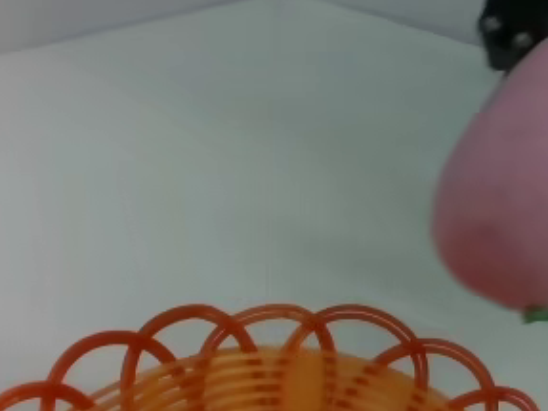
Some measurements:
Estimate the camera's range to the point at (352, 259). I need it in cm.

Approx. 46.6 cm.

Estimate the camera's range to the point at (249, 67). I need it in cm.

Approx. 68.3 cm.

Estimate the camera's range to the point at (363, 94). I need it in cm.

Approx. 67.4 cm.

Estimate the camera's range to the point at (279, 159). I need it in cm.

Approx. 55.4 cm.

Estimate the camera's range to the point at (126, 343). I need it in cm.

Approx. 30.6 cm.

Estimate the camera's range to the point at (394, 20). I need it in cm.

Approx. 84.4 cm.

